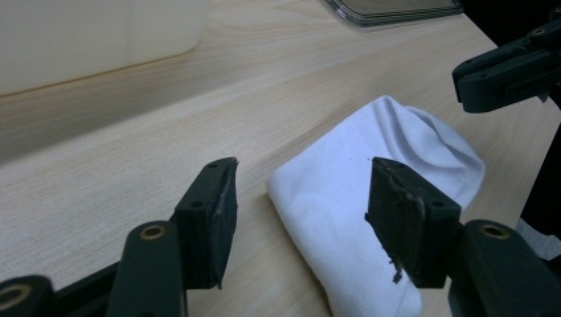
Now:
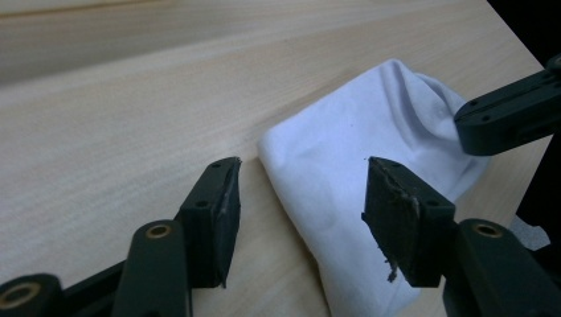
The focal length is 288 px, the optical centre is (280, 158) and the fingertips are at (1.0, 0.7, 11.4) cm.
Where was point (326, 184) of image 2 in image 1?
[329, 216]
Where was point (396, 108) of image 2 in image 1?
[390, 140]
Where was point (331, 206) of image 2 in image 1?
[334, 236]
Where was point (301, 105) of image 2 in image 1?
[303, 141]
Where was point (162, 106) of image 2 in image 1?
[180, 152]
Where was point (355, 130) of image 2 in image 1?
[353, 163]
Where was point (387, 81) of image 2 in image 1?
[380, 115]
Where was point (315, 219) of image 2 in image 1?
[320, 250]
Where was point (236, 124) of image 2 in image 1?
[245, 164]
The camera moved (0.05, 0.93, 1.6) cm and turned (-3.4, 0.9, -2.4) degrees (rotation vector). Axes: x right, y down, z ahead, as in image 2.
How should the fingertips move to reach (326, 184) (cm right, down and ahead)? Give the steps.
Match in image 1: (329, 216)
Lens distortion: small
With the camera's turn undone = (329, 216) rotated by (3.4, -0.9, 2.4) degrees = (322, 200)
Parallax in y = 200 - 184 = 16 px
Pixels from centre = 200 - 158 = 42 px
Depth = (focal length · move down - pixels from centre · move ahead) / parallax = (288 · 0.93 - 42 · 1.6) / 16 = (267.84 - 67.2) / 16 = 200.64 / 16 = 12.5 cm
Right of the camera = (x - centre x) · depth / focal length = (326 - 280) · 12.5 / 288 = 2.0 cm
Down from the camera = (y - centre y) · depth / focal length = (184 - 158) · 12.5 / 288 = 1.1 cm
From the fingertips = (right, down, depth) - fingertips = (2.0, 1.1, 12.5) - (1.0, 0.7, 11.4) = (1.0, 0.4, 1.1) cm
Between the fingers? maybe
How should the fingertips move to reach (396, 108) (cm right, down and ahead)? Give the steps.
Match in image 1: (390, 140)
Lens distortion: small
With the camera's turn undone = (390, 140) rotated by (3.4, -0.9, 2.4) degrees = (386, 127)
Parallax in y = 127 - 108 = 19 px
Pixels from centre = 127 - 158 = -31 px
Depth = (focal length · move down - pixels from centre · move ahead) / parallax = (288 · 0.93 - (-31) · 1.6) / 19 = (267.84 - (-49.6)) / 19 = 317.44 / 19 = 16.7 cm
Right of the camera = (x - centre x) · depth / focal length = (396 - 280) · 16.7 / 288 = 6.7 cm
Down from the camera = (y - centre y) · depth / focal length = (108 - 158) · 16.7 / 288 = -2.9 cm
From the fingertips = (right, down, depth) - fingertips = (6.7, -2.9, 16.7) - (1.0, 0.7, 11.4) = (5.7, -3.6, 5.3) cm
Between the fingers? no
